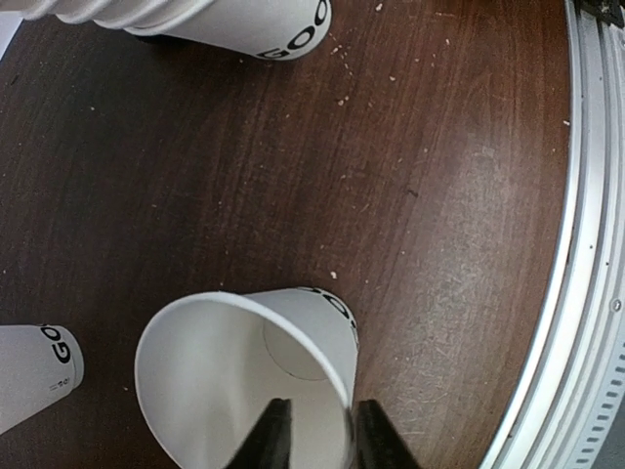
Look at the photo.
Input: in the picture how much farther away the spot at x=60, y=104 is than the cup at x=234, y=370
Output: 96 mm
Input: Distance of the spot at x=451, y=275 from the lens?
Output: 209 mm
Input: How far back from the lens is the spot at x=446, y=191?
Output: 212 mm
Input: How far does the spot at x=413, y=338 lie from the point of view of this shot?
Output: 208 mm
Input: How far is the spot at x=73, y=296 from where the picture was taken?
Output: 228 mm
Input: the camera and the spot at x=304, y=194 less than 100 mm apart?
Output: No
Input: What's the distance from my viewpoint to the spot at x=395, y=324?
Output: 209 mm
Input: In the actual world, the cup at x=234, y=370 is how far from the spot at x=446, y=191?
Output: 173 mm
